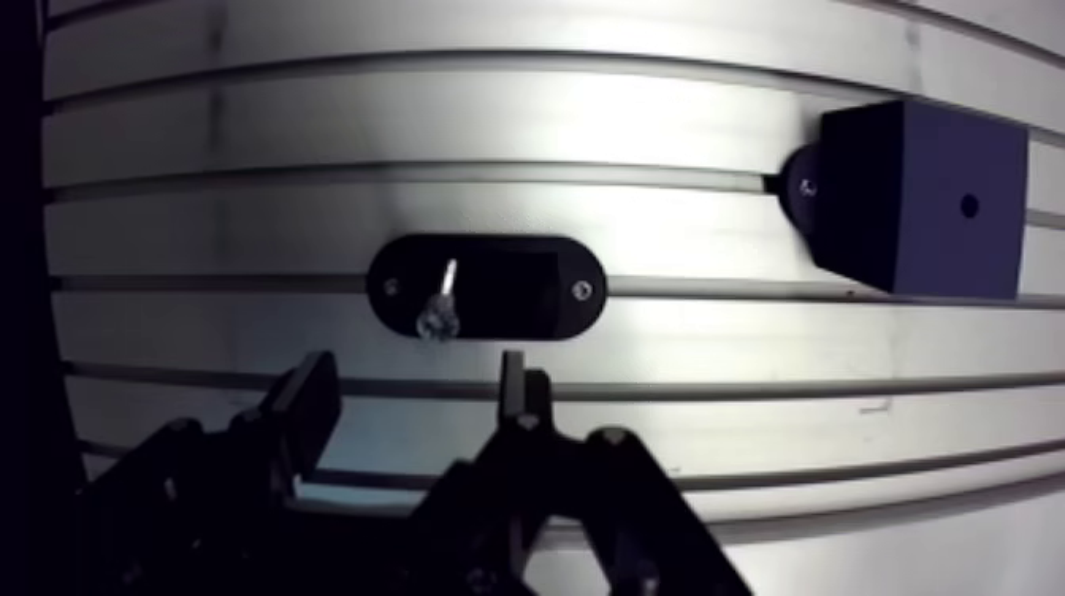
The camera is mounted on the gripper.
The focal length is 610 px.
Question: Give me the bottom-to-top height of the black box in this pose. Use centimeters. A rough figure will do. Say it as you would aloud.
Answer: seven centimetres

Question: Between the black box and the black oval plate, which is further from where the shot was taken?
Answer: the black oval plate

